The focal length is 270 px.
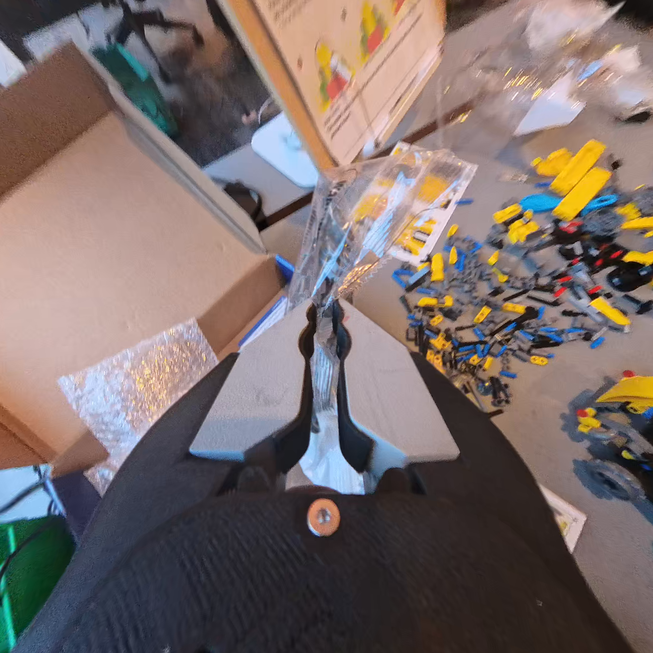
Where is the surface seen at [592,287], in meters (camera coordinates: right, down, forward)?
(0.314, -0.046, 0.323)

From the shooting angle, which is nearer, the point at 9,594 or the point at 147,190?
the point at 9,594

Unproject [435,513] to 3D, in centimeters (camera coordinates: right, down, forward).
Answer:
(2.0, 3.4, 5.1)

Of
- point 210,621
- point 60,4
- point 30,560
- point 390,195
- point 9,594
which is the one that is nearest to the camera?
point 210,621

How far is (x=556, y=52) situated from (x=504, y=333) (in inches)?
18.75

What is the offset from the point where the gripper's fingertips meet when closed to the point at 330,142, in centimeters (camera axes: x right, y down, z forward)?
(0.5, -19.2, 15.6)

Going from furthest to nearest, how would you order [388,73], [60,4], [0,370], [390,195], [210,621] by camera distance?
[60,4] → [388,73] → [0,370] → [390,195] → [210,621]

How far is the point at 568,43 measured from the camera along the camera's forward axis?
1.366 ft

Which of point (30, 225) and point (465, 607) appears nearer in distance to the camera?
point (465, 607)

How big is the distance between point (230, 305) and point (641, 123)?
63.6cm

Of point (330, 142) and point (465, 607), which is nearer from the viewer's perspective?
point (465, 607)

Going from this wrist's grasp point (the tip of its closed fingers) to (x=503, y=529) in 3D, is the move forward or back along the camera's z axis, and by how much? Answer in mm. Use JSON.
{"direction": "back", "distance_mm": 102}

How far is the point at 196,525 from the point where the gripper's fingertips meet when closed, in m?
0.12

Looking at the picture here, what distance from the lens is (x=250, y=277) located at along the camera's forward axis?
1.062ft

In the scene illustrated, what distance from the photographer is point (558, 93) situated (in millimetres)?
336

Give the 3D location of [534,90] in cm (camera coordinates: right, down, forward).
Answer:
(25.0, -28.3, 32.9)

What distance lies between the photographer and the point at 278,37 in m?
0.24

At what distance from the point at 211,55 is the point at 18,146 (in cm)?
217.9

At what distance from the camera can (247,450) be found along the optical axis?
0.07 meters

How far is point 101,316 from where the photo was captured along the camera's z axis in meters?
0.29

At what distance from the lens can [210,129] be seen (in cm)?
150.6

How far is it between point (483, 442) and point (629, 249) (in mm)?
435

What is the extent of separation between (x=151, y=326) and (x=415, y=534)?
12.76 inches

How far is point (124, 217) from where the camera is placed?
0.29 meters

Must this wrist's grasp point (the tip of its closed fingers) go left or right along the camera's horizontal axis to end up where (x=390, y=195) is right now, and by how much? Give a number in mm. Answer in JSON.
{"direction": "right", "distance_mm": 31}

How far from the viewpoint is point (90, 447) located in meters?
0.29

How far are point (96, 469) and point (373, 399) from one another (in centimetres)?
35.2
